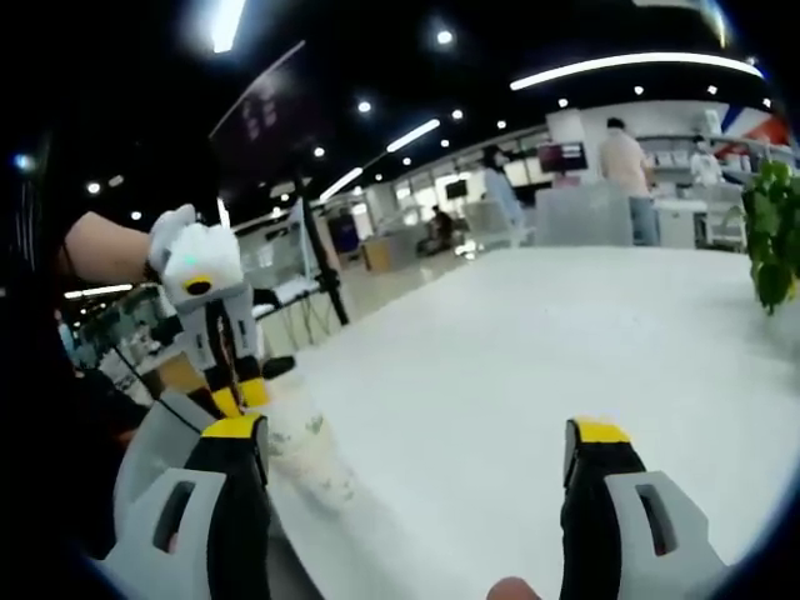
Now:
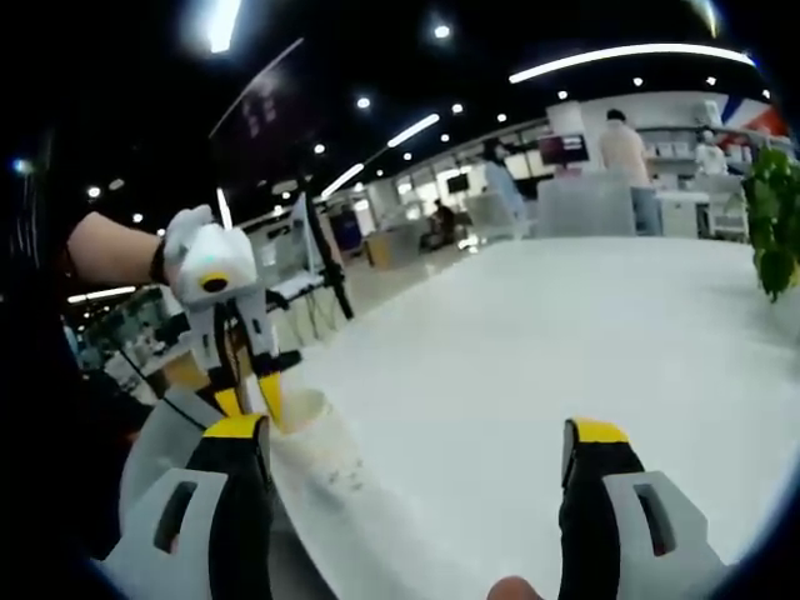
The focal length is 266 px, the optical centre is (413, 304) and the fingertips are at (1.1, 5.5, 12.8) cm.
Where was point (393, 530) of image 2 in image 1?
[385, 539]
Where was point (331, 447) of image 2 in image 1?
[324, 456]
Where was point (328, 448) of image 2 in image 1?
[320, 456]
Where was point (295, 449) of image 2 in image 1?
[287, 457]
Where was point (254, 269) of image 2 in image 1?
[240, 272]
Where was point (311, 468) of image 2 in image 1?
[304, 476]
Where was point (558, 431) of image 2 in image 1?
[560, 432]
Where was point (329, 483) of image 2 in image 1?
[321, 491]
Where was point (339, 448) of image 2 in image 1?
[331, 456]
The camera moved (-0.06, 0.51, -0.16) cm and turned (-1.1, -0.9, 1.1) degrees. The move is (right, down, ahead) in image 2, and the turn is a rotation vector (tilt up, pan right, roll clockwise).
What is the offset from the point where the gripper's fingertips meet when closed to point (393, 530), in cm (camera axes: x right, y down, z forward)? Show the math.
Same point in image 1: (385, 539)
Lens distortion: too large to triangulate
Depth ≈ 17.8 cm
Right of the camera ≈ -1.9 cm
Down from the camera ≈ 20.8 cm
Offset = (right, down, depth) - fingertips = (-1.9, 20.8, 17.8) - (1.1, 5.5, 12.8) = (-3.0, 15.3, 5.0) cm
Would the fingertips close on that exact spot? no
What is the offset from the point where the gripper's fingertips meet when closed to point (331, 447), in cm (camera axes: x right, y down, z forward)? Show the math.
Same point in image 1: (324, 456)
Lens distortion: too large to triangulate
Depth ≈ 19.8 cm
Right of the camera ≈ -7.1 cm
Down from the camera ≈ 12.4 cm
Offset = (right, down, depth) - fingertips = (-7.1, 12.4, 19.8) - (1.1, 5.5, 12.8) = (-8.2, 6.9, 7.0) cm
Would the fingertips close on that exact spot? no
